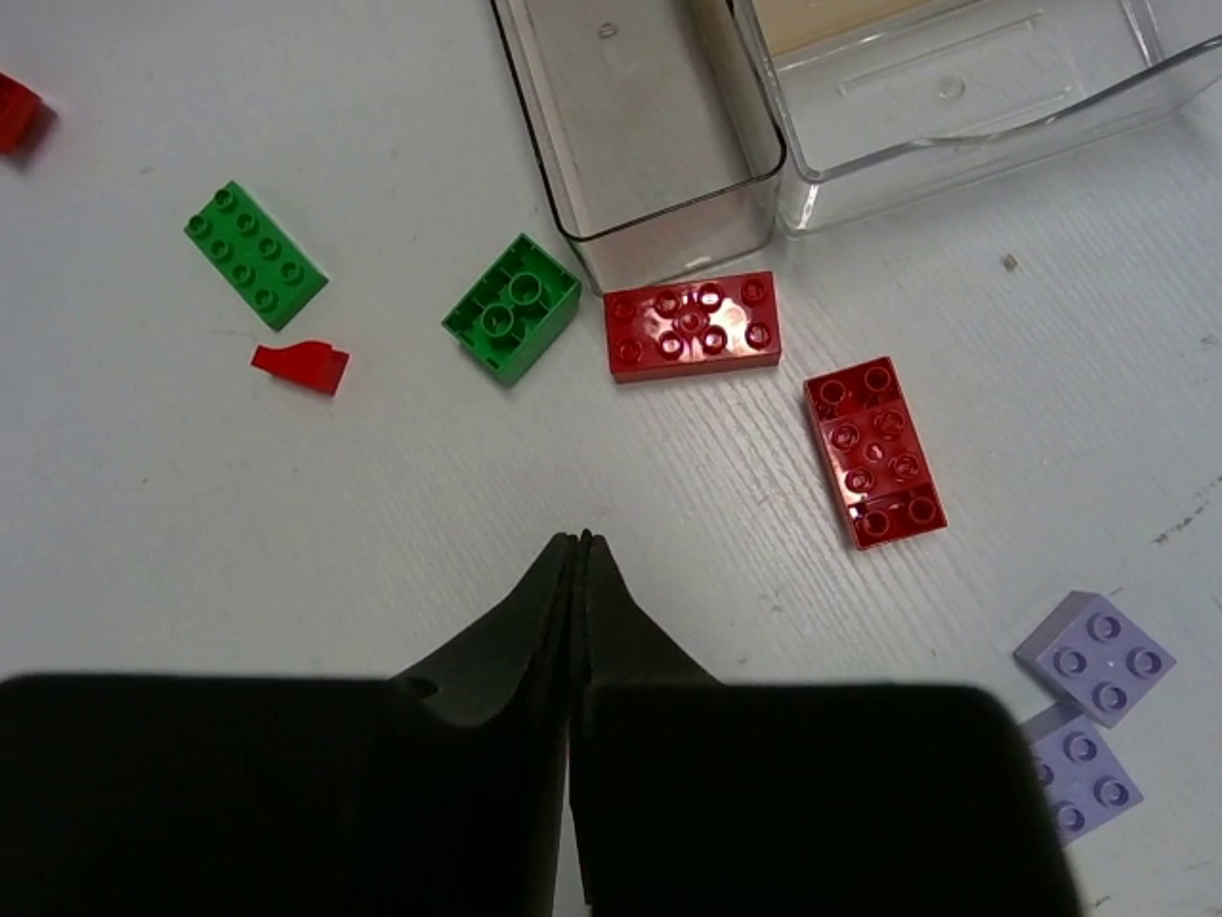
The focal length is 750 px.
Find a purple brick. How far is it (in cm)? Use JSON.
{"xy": [1096, 660], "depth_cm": 24.3}
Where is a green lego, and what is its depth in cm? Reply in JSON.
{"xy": [260, 262], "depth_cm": 32.1}
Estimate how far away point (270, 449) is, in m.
0.32
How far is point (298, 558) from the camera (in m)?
0.31
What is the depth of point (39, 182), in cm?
35.3
